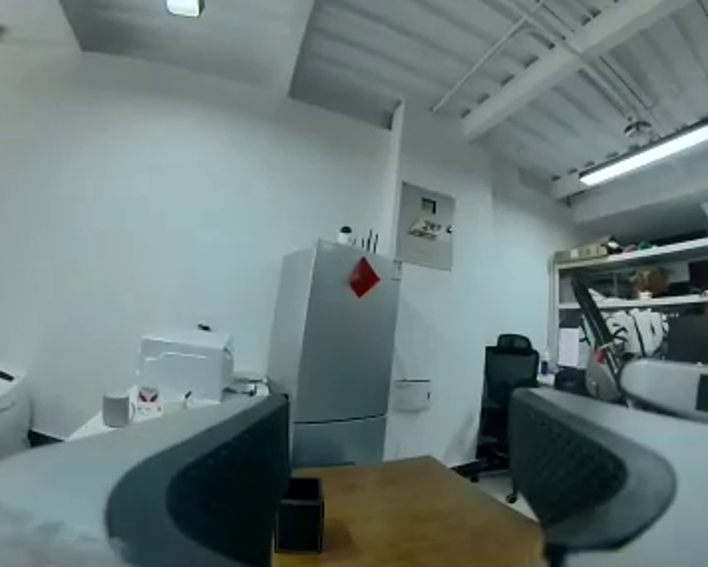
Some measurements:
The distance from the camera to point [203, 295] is one hundred seventy-two centimetres.
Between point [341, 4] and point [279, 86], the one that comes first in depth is point [341, 4].
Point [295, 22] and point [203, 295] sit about one hundred sixty-four centimetres from each other.
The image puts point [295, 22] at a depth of one hundred twenty-nine centimetres.
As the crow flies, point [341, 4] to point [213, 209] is one hundred forty-four centimetres.
